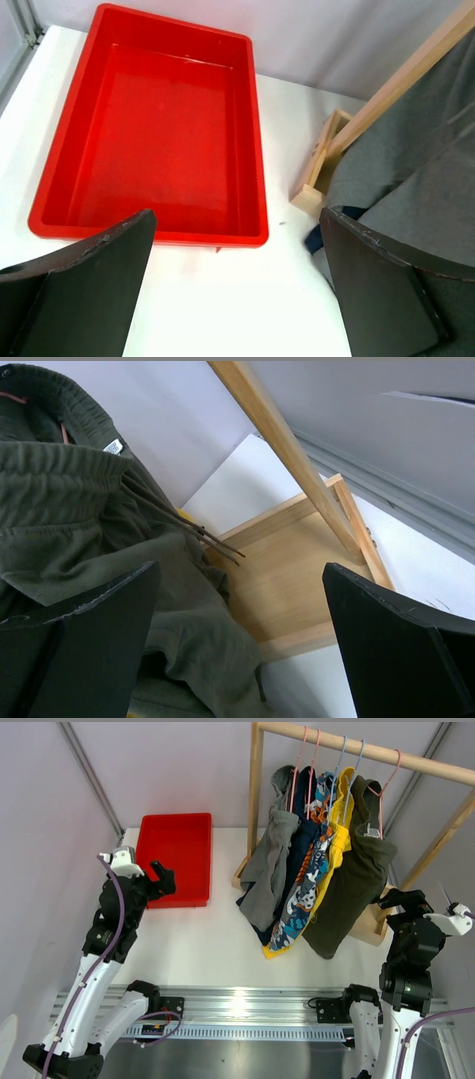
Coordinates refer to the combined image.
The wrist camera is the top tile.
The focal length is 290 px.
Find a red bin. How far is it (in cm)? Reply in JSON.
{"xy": [148, 127], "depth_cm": 51.0}
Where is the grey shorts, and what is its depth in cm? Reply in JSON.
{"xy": [416, 178], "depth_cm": 42.0}
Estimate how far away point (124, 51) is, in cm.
57.3
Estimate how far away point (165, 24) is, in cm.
54.8
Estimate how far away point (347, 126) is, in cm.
49.8
